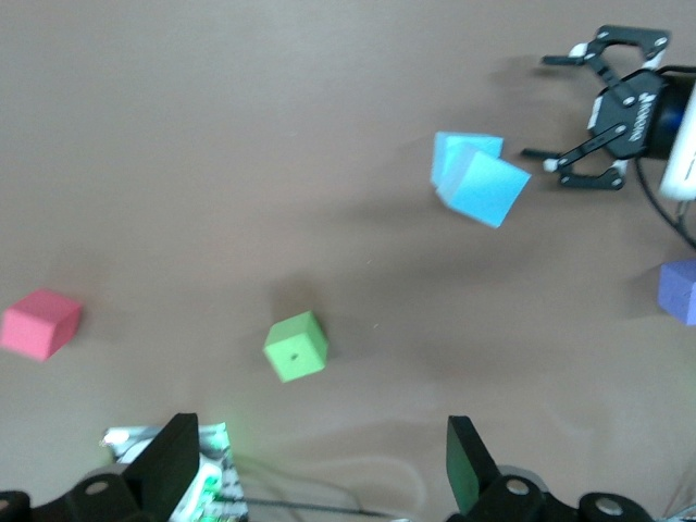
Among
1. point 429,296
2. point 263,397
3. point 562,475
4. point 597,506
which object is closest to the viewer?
point 597,506

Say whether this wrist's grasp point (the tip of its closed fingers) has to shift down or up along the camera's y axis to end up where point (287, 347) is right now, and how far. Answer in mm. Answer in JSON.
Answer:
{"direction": "down", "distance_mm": 44}

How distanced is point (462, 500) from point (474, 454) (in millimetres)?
17

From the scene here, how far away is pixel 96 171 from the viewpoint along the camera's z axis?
51.9 centimetres

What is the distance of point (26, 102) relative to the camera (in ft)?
1.604

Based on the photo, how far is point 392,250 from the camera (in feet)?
1.842

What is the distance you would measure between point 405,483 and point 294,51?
68.8cm

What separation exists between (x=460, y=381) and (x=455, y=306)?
0.131m

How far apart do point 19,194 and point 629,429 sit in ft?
3.140

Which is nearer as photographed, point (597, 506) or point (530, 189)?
point (597, 506)

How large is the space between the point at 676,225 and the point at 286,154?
51.1cm

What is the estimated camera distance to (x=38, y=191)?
0.530m

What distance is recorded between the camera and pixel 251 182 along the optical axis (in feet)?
1.722

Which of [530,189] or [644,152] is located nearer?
[644,152]

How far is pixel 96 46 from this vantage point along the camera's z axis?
466 mm

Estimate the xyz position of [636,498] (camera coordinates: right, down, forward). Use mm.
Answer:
(506, 413, 742)

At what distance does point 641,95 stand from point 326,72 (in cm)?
31.5

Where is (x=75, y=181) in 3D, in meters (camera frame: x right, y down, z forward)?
(-0.346, -0.106, 0.524)

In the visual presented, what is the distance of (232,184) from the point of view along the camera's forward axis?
0.526m

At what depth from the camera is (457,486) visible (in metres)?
0.134

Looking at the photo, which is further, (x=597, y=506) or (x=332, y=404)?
(x=332, y=404)

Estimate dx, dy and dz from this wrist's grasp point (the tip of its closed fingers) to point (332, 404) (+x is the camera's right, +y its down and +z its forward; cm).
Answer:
(-2.0, 15.5, 49.6)

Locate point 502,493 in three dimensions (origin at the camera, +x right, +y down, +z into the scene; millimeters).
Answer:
(37, 56, 102)

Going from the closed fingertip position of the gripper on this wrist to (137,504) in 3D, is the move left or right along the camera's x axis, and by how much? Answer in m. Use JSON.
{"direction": "left", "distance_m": 0.043}

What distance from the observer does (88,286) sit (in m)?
0.581

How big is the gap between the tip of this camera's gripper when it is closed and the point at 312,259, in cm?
41.0

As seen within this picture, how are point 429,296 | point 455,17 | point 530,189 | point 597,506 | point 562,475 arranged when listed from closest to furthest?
point 597,506, point 455,17, point 530,189, point 429,296, point 562,475
